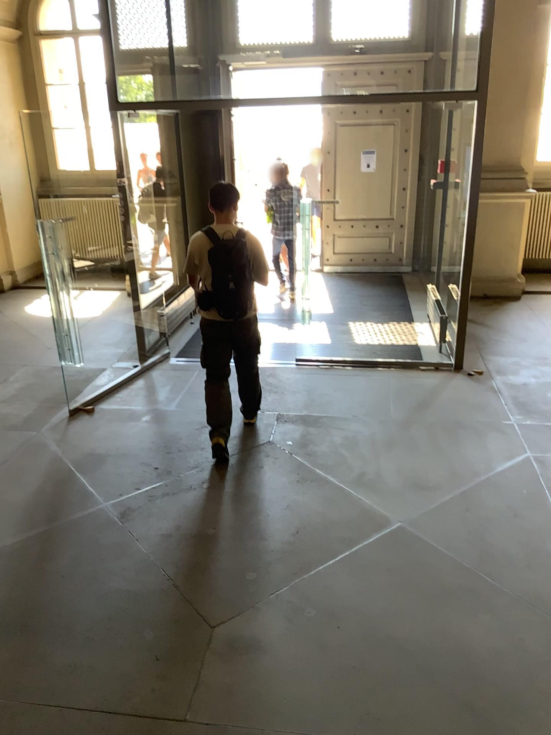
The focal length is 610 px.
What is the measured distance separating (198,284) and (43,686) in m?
2.41

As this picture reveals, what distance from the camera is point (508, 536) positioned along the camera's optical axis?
3.31 m

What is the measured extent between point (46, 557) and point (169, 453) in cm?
119

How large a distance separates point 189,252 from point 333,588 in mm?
2250

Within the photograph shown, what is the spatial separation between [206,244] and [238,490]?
1.56 meters

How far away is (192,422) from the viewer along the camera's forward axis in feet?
15.4

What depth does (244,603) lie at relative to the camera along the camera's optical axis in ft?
9.52

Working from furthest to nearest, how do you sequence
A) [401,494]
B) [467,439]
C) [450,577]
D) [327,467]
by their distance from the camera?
[467,439] → [327,467] → [401,494] → [450,577]

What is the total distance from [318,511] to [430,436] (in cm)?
121

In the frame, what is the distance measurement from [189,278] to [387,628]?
2.41 metres

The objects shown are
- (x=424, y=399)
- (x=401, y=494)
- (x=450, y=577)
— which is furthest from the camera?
(x=424, y=399)

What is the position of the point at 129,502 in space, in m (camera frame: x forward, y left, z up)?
(3.70, 0.88, -0.86)

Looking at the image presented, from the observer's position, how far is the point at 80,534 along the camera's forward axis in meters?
3.41

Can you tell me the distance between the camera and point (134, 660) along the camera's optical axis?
261 cm

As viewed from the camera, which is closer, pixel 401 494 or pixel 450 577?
pixel 450 577

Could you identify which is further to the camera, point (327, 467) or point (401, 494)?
point (327, 467)

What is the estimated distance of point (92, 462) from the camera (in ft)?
13.5

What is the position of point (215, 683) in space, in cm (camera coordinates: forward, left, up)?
(249, 24, -132)

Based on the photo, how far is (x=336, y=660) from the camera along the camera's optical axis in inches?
102

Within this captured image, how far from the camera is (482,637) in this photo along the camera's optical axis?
2682 mm

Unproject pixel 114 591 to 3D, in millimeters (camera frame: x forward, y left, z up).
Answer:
(2994, 779, -1132)

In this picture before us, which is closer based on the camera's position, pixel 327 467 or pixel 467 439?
pixel 327 467

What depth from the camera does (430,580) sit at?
302 cm
